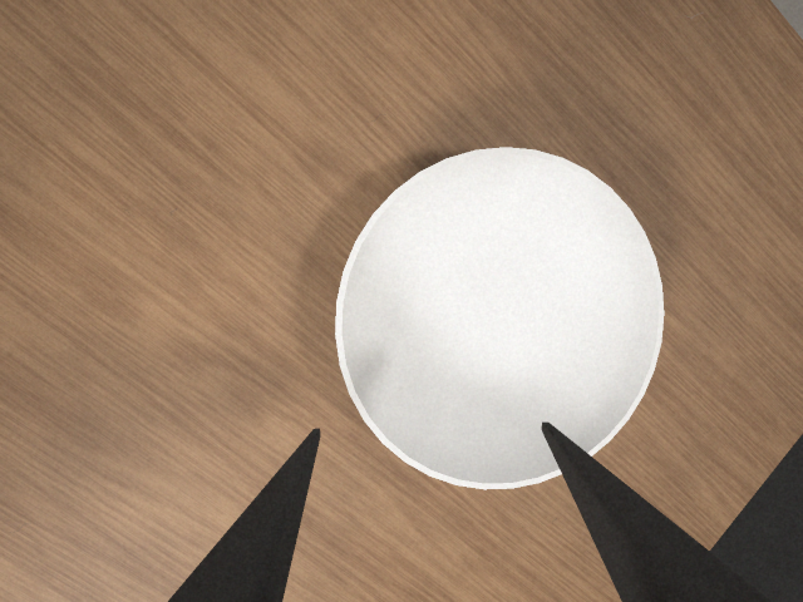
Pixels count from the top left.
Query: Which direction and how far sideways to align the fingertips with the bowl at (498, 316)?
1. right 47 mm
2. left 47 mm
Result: 1
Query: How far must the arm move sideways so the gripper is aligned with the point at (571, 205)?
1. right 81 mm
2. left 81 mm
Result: 1
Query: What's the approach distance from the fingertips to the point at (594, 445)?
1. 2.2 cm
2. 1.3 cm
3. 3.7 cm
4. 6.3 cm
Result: 4
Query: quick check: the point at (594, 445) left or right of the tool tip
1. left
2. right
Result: 2
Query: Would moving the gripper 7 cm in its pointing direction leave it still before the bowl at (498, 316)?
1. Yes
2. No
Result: 1
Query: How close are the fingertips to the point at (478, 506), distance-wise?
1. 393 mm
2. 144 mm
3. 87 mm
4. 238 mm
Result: 2
